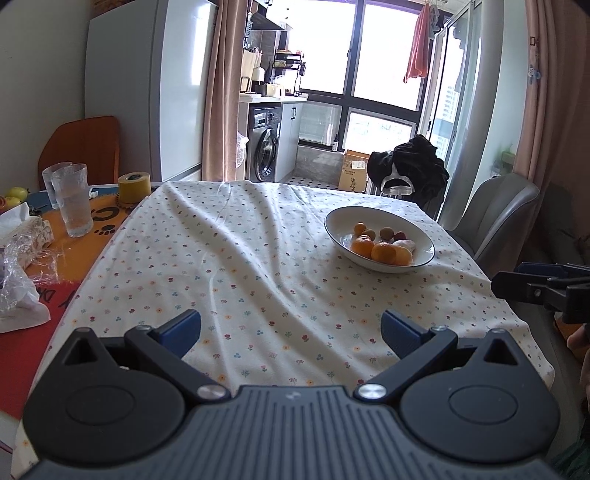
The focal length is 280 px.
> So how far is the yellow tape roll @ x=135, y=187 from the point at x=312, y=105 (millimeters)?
Somewhere around 2709 millimeters.
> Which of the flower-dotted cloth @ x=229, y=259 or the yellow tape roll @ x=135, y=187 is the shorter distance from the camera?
Should be the flower-dotted cloth.
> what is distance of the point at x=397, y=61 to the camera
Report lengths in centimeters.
The depth is 219.9 centimeters.
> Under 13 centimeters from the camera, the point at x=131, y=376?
yep
